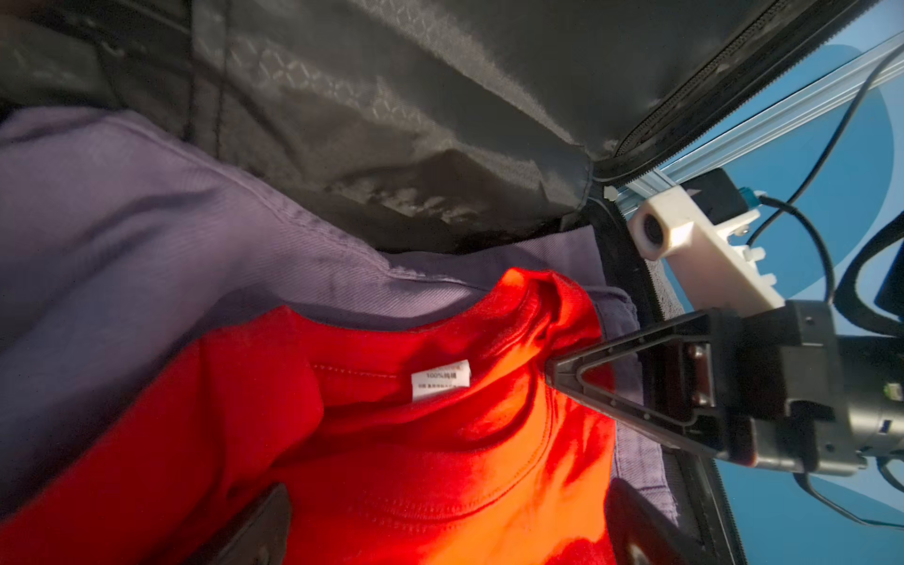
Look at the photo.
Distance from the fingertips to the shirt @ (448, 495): 0.035m.
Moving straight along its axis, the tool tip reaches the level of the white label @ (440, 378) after 0.053m.
